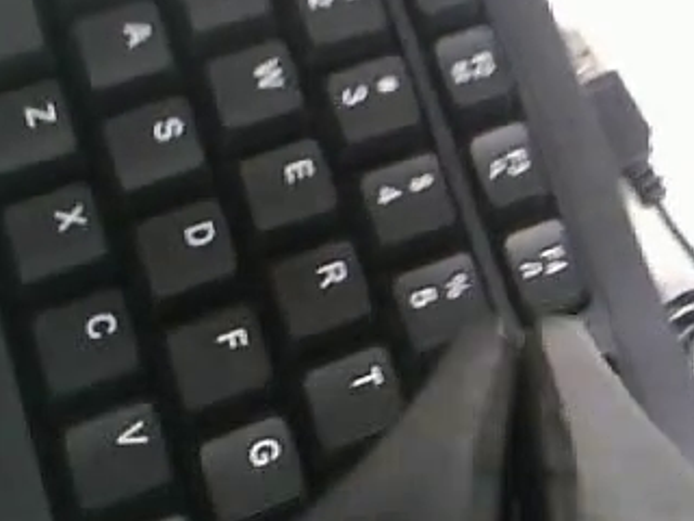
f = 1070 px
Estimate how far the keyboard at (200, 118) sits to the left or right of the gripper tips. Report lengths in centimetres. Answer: About 5.5 centimetres left, I think.
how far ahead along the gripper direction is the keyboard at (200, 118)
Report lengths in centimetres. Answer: 8.0 centimetres ahead.
